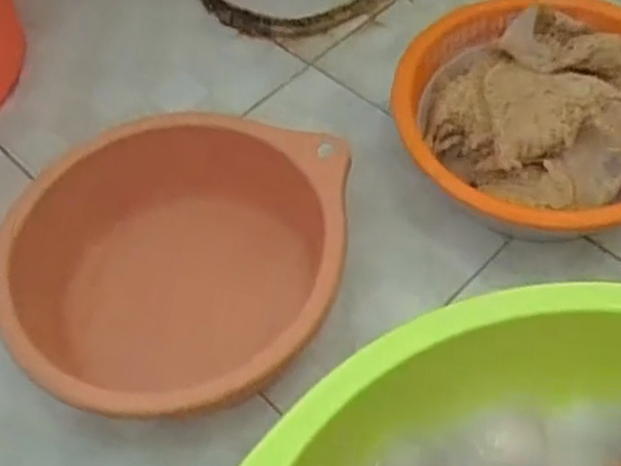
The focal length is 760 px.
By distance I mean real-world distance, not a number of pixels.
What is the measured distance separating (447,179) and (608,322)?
204 mm

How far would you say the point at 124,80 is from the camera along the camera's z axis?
33.34 inches

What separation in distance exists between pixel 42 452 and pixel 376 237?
13.30 inches

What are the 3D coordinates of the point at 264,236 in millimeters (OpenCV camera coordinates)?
(-37, 3, 615)

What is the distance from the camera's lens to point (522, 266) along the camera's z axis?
27.49 inches

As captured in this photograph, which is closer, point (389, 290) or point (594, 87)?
point (594, 87)

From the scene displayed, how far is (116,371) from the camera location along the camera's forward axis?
0.607 m

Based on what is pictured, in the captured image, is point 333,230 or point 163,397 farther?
point 333,230

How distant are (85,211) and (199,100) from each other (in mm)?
252

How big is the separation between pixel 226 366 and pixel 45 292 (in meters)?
0.153

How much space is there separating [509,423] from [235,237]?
0.831 ft

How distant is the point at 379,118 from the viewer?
765 millimetres

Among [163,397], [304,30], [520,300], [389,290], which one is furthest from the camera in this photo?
[304,30]

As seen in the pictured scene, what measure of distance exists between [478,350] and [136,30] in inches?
23.83

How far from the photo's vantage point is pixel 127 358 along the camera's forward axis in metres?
0.609

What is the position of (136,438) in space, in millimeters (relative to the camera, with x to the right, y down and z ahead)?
(-138, 163, 605)

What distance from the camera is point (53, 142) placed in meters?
0.788

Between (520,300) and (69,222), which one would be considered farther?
(69,222)

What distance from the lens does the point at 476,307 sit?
1.493 ft

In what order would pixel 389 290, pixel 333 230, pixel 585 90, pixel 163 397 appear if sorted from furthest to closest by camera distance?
pixel 389 290
pixel 585 90
pixel 333 230
pixel 163 397

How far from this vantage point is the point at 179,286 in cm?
61.3

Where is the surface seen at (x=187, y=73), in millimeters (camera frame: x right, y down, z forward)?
(-135, -175, 839)

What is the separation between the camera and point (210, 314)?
611 millimetres
